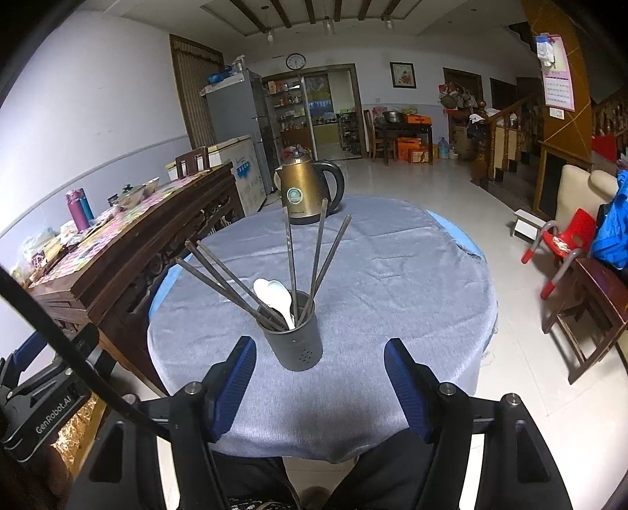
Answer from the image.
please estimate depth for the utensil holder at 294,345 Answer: That's 30.8cm.
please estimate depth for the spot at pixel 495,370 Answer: That's 79.0cm.
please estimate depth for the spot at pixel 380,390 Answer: That's 30.2cm.
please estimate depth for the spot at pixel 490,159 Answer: That's 224.6cm.
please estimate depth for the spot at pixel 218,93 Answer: That's 221.1cm.
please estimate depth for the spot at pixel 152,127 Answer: That's 149.5cm.
